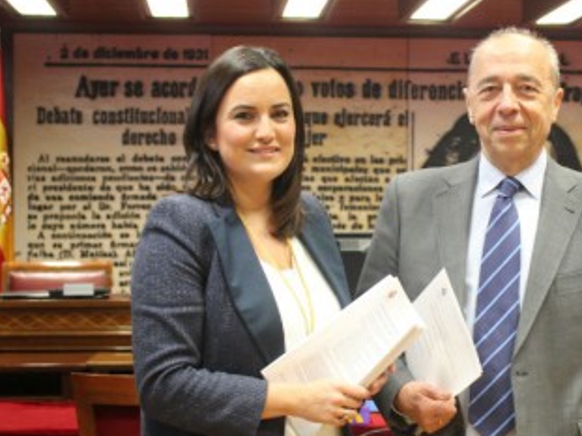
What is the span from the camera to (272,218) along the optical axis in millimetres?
2032

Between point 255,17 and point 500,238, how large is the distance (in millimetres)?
6486

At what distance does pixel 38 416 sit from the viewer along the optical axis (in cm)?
377

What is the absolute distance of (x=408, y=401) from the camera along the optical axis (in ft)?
6.57

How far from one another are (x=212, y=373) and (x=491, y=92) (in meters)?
0.74

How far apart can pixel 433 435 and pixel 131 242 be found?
22.4ft

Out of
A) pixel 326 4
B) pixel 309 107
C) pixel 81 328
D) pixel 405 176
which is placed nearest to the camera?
pixel 405 176

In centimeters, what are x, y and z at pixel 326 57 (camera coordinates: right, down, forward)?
(27, -122, 869)

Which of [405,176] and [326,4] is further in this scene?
[326,4]

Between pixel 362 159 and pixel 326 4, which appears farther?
pixel 362 159

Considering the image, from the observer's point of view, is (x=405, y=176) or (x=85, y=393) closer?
(x=405, y=176)

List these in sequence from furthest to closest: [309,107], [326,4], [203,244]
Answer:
1. [309,107]
2. [326,4]
3. [203,244]

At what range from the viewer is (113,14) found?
827cm

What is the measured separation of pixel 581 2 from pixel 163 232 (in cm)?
543

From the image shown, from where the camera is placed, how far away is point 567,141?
874 cm

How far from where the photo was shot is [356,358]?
73.0 inches

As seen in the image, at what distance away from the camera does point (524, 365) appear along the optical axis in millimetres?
2017

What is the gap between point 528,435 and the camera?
200 cm

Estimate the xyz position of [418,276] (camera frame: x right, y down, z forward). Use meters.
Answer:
(0.24, 0.11, 2.12)

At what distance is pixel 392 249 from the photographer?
7.13 ft

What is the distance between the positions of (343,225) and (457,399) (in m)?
6.64

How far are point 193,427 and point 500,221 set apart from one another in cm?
70

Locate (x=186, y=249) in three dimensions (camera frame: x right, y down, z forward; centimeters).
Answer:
(-17, 5, 188)
